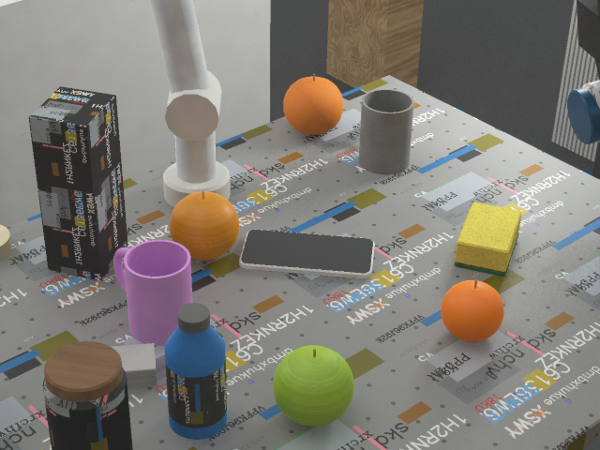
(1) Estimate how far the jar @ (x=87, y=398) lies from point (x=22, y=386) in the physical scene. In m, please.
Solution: Straight line: 0.23 meters.
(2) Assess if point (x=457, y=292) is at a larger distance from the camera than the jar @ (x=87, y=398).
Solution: Yes.
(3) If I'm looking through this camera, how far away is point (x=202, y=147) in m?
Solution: The camera is 1.43 meters from point (x=202, y=147).
